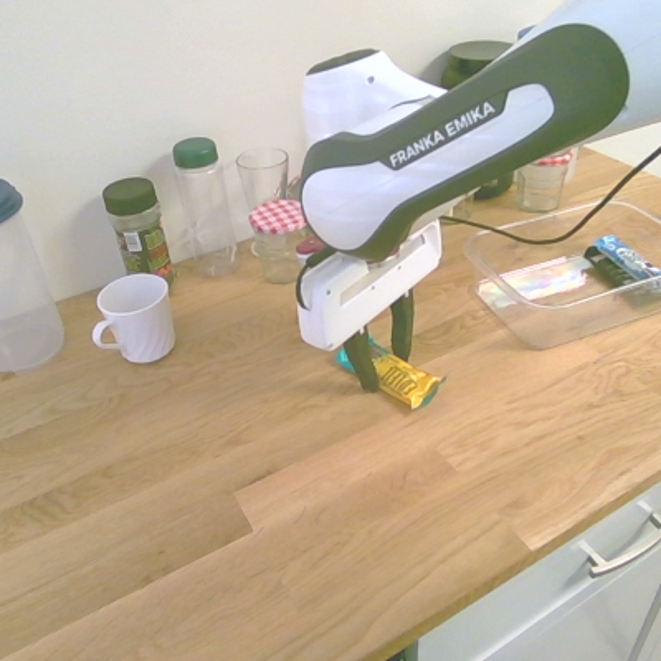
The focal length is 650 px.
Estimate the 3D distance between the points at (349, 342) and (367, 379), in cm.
5.3
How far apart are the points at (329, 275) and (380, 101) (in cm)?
16.1
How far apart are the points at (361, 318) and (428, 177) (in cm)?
25.1
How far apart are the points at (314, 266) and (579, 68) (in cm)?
30.9
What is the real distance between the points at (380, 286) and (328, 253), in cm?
8.0
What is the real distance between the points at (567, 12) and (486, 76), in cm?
5.2
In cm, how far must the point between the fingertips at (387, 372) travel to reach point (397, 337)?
4.2
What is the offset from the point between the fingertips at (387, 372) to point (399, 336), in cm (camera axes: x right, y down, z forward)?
1.4, -4.2, 0.3
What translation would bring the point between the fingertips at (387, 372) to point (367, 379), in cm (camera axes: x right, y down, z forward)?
-2.5, 0.3, -4.2
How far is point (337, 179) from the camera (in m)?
0.458
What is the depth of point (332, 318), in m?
0.618
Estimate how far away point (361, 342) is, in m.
0.674
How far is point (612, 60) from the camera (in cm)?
33.3
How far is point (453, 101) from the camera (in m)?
0.388
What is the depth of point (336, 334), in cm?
62.8
